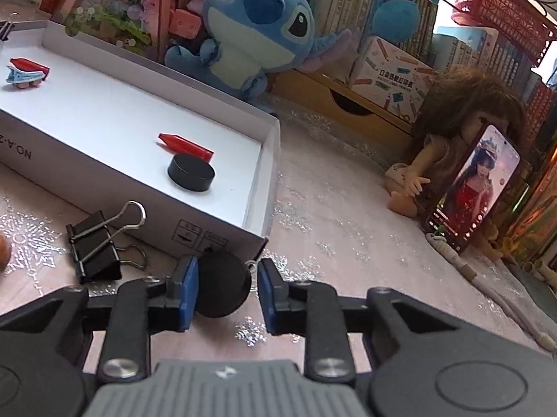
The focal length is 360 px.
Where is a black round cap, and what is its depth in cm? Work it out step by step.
Pixel: (222, 286)
Opposite edges: (222, 317), (226, 250)
Apparent span = √((226 − 222)² + (317 − 250)²) = 67 px
Real span ≈ 2.9 cm
Distance from the camera = focal length × real span / apparent span = 360 × 2.9 / 67 = 15.6 cm
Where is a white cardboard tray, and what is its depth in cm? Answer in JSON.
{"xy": [38, 150], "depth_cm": 17.3}
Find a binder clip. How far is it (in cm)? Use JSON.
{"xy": [101, 242], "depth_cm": 15.7}
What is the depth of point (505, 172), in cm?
36.4
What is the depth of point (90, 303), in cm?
8.6
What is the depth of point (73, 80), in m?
0.322
